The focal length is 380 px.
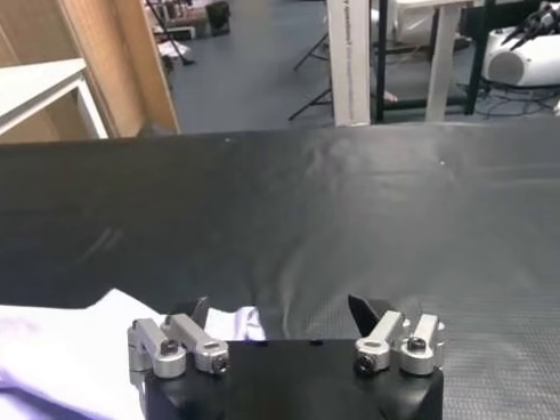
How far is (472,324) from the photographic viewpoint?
270 mm

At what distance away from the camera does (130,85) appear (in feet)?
7.389

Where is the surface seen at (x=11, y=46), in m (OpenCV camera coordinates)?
(-1.427, -0.870, 1.927)

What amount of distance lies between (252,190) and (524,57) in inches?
96.64

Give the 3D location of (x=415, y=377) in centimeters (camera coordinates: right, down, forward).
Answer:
(5.2, 6.4, 14.4)

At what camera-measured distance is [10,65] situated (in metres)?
1.991

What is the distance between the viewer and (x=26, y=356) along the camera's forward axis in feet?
0.858

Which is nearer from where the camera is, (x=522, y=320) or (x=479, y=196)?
(x=522, y=320)

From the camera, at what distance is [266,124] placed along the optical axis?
244.1 centimetres

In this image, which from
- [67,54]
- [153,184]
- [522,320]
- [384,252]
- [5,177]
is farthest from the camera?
[67,54]

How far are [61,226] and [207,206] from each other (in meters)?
0.177

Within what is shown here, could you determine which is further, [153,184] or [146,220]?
[153,184]

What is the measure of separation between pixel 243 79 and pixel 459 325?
10.487ft

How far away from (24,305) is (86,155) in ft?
0.971

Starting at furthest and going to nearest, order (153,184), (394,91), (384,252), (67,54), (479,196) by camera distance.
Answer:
(394,91) → (67,54) → (153,184) → (479,196) → (384,252)

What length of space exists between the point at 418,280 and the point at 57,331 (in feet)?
0.956

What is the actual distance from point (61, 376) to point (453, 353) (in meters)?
0.269

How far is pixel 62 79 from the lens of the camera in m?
1.060

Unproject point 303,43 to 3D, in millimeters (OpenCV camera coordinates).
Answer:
(233, -1654, 3784)

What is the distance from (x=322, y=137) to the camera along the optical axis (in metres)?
0.513

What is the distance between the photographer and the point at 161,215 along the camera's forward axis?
1.383 feet

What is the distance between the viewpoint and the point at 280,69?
3.282 m

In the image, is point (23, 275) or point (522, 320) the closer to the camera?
point (522, 320)
